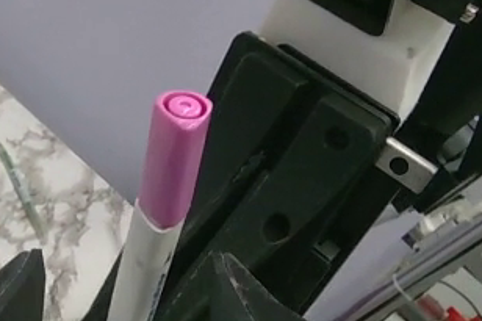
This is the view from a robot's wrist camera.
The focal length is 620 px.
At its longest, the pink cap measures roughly 3.2cm.
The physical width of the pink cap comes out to 1.1cm.
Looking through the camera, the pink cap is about 12.5cm away.
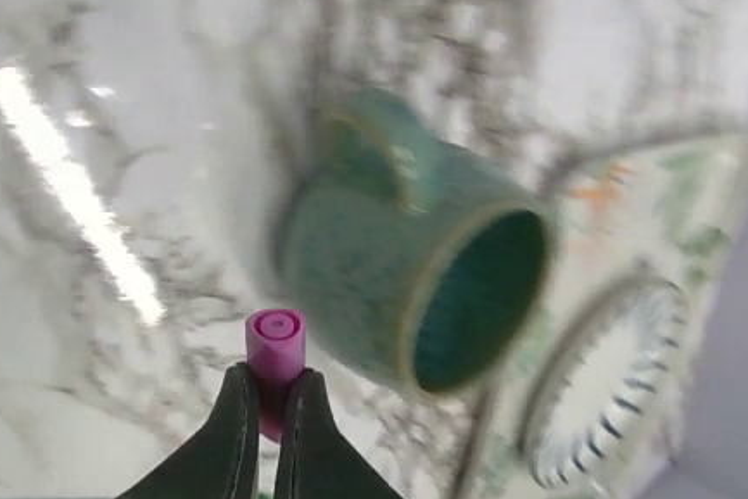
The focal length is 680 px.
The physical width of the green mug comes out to 11.7cm.
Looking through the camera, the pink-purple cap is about 13.3cm away.
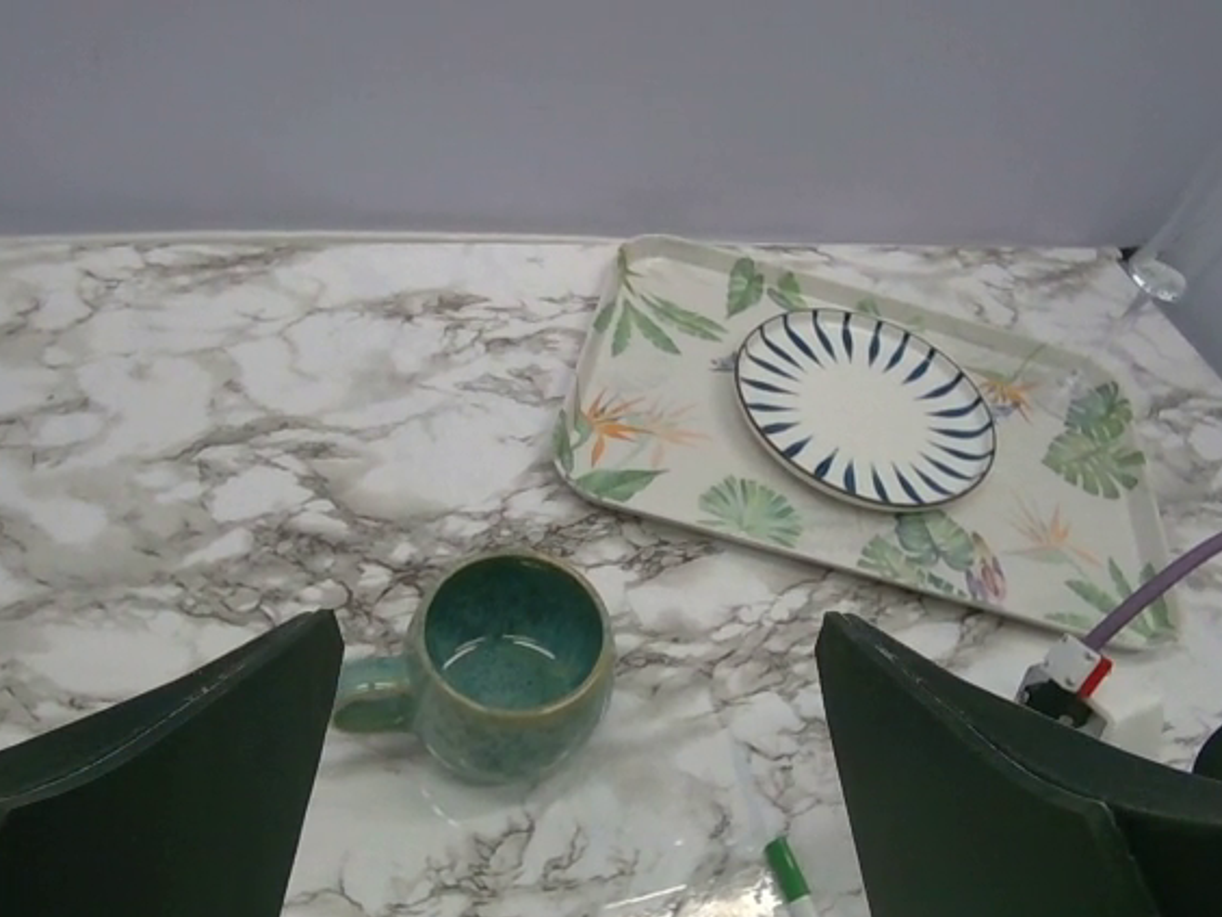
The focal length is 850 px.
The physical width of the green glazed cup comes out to 9.9cm.
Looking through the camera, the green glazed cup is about 46.4cm away.
